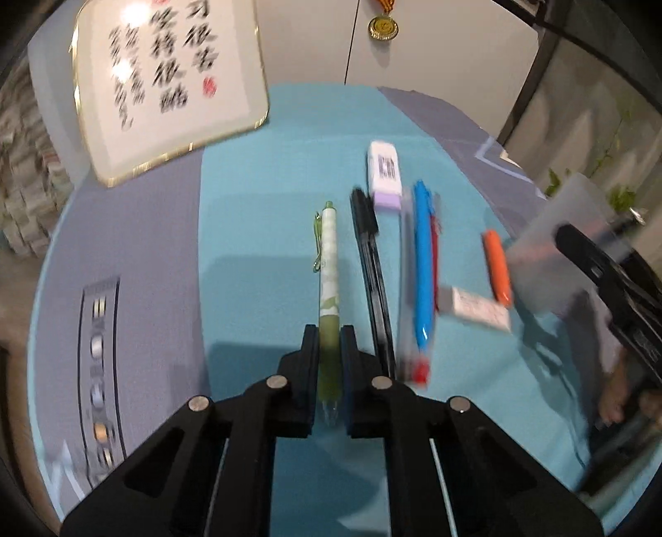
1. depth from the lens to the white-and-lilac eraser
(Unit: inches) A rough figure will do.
7 in.
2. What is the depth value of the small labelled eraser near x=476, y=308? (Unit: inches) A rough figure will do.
5 in.
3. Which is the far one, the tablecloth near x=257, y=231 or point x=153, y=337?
The tablecloth near x=257, y=231.
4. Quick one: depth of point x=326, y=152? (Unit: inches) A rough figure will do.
8 in.
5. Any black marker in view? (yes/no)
Yes.
